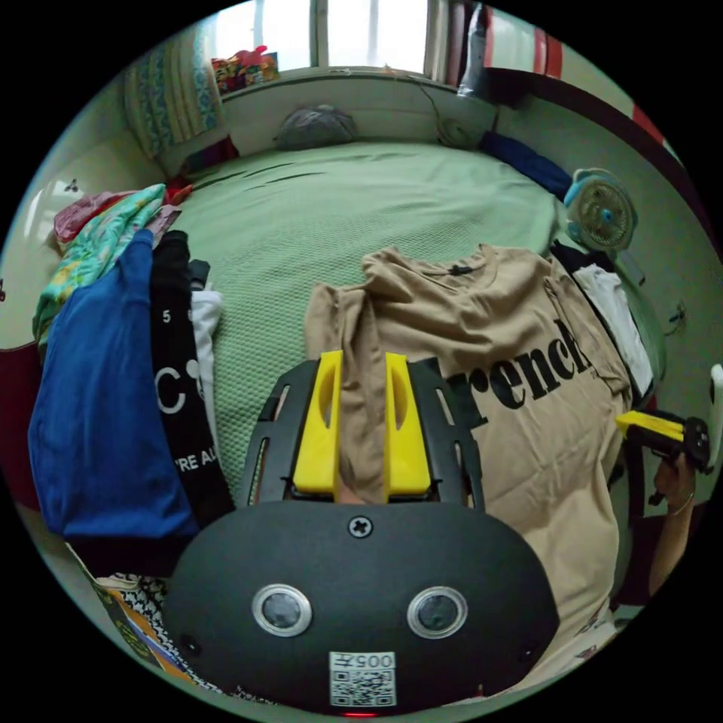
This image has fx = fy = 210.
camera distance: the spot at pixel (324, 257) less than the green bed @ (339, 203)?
Yes.
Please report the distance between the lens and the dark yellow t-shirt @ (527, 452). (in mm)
Approximately 185 millimetres.
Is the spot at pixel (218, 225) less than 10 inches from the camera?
No.
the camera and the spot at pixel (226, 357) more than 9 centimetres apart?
Yes.
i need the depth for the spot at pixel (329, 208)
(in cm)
Approximately 34.7 centimetres.
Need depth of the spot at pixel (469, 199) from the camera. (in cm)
Approximately 39.1 centimetres.
